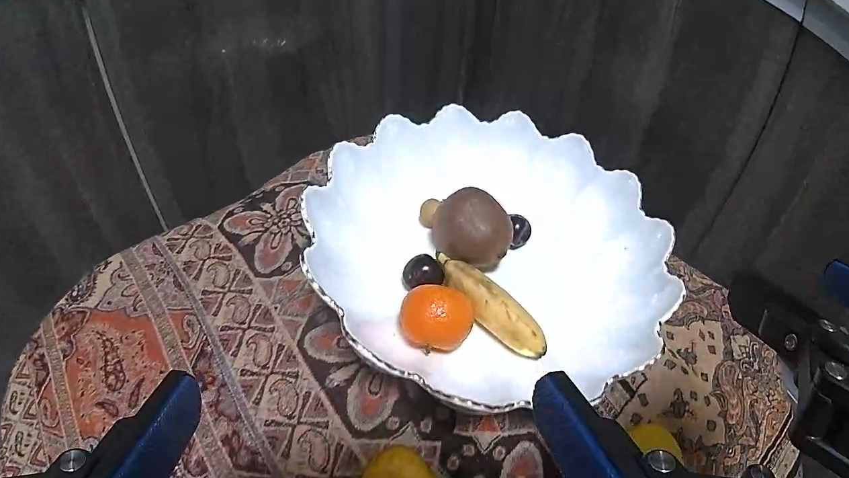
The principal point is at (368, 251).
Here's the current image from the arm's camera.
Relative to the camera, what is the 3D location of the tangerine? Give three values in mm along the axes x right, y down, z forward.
[42, 36, 246]
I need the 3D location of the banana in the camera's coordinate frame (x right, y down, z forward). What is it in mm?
[86, 33, 264]
